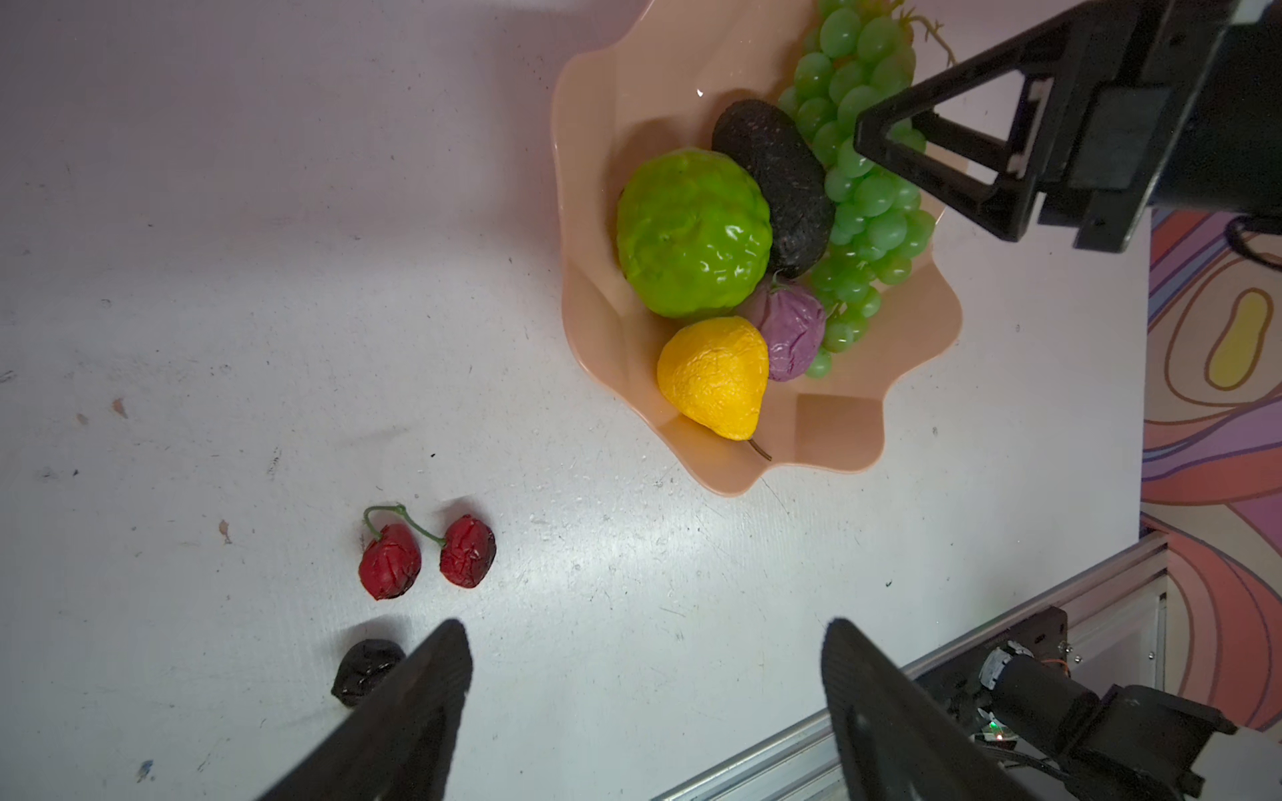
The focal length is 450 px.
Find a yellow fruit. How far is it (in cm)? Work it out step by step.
Pixel: (714, 362)
Endpoints: (659, 360), (765, 385)
Size in the image = √((765 - 659)² + (385 - 360)²) = 109 px
Physical size ≈ 5.3 cm
Depth = focal length · physical size / size in the image = 450 · 5.3 / 109 = 21.9 cm
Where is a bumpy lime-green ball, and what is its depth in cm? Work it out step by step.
Pixel: (692, 204)
Endpoints: (617, 247), (768, 215)
Size in the image = √((768 - 617)² + (247 - 215)²) = 154 px
Physical size ≈ 7.2 cm
Depth = focal length · physical size / size in the image = 450 · 7.2 / 154 = 21.0 cm
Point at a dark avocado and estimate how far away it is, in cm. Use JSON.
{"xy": [754, 135], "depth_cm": 23.1}
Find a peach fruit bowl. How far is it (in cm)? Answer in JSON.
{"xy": [643, 95], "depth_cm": 22.4}
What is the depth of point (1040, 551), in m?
0.438
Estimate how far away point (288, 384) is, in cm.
21.1
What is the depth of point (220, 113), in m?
0.193
